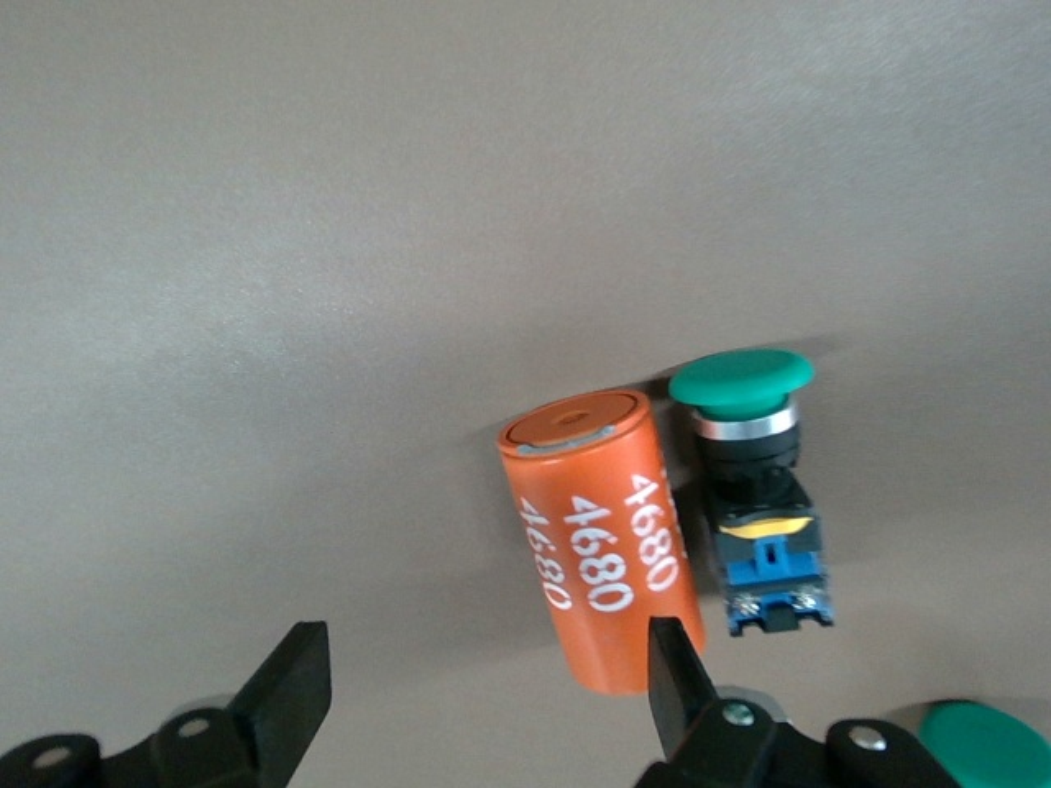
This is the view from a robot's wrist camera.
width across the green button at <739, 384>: 36 millimeters.
